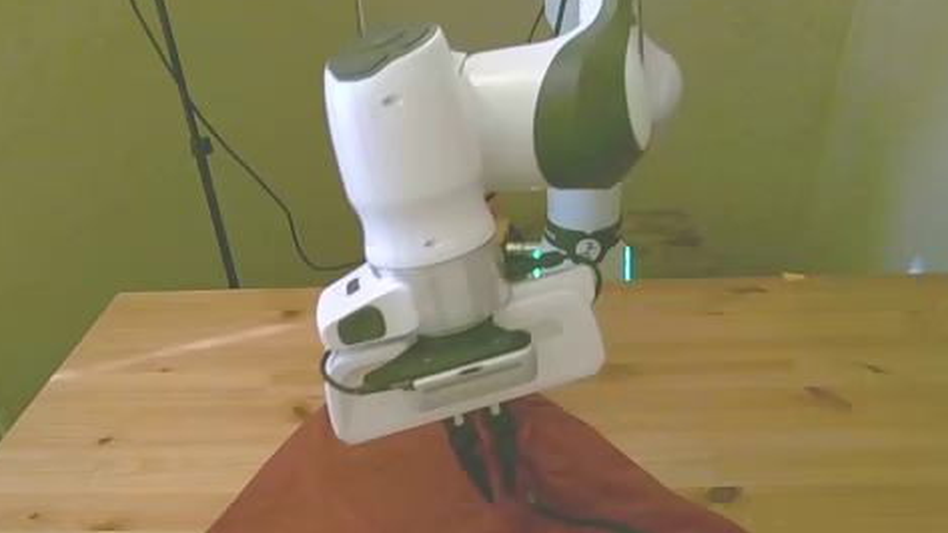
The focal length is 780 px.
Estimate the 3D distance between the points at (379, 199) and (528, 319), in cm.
13.7
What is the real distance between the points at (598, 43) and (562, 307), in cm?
17.1
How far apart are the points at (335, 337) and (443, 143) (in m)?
0.142
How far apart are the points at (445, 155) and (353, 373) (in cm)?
16.4
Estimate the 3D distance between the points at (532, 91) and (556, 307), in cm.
14.3
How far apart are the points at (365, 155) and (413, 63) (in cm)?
5.8
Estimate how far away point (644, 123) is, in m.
0.498
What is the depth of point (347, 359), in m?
0.520
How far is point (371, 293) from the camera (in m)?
0.506
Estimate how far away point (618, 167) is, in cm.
50.2
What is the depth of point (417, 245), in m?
0.479
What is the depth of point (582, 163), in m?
0.490
